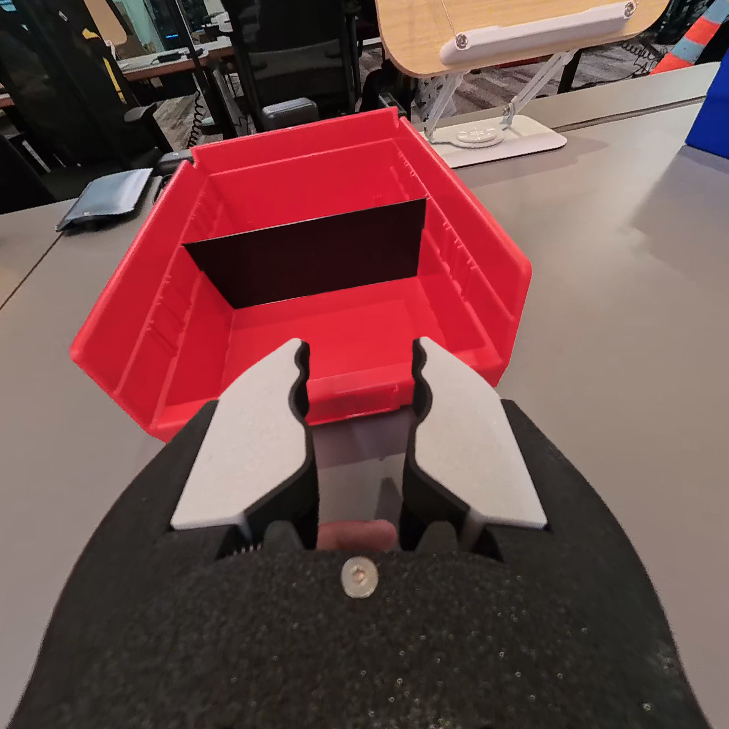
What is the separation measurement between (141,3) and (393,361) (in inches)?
246.81

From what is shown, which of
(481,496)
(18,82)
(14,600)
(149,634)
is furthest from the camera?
(18,82)

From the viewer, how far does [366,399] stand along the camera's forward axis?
0.175 metres

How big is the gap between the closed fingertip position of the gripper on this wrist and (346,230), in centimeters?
14.6

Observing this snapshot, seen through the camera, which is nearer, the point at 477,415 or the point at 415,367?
the point at 477,415

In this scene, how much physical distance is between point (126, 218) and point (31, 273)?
0.145 metres

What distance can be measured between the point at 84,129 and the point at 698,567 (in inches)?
85.70

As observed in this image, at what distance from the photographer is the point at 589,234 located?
0.313 m

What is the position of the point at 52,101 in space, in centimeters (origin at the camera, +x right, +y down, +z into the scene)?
(-134.0, -112.6, 131.2)

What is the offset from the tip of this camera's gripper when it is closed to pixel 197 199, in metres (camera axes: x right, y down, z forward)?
(-0.155, -0.144, 0.143)

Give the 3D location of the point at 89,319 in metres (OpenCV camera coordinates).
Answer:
(-0.135, -0.022, 0.150)

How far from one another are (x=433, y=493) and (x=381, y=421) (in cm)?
14.6

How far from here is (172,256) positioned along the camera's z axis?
0.741 ft

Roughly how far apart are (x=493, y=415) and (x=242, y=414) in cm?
7.1

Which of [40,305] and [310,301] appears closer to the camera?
[310,301]

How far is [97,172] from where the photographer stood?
134.3cm

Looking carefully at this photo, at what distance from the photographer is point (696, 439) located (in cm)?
18.1

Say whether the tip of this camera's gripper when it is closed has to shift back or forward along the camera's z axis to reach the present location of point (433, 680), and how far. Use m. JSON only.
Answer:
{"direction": "back", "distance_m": 0.104}

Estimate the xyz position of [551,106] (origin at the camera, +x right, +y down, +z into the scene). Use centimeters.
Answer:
(34.2, -47.1, 55.9)

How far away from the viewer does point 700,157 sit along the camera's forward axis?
383 millimetres

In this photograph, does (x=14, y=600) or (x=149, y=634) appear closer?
(x=149, y=634)

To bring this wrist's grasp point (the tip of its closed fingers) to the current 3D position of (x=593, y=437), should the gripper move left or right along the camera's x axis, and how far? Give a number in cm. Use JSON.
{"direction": "right", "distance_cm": 14.3}

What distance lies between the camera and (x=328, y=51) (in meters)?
1.349

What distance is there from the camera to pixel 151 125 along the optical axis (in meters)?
1.292

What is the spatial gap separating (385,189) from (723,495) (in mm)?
367

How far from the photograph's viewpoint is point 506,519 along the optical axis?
0.061 meters

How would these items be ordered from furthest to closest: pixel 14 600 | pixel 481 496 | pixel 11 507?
pixel 11 507 > pixel 14 600 > pixel 481 496
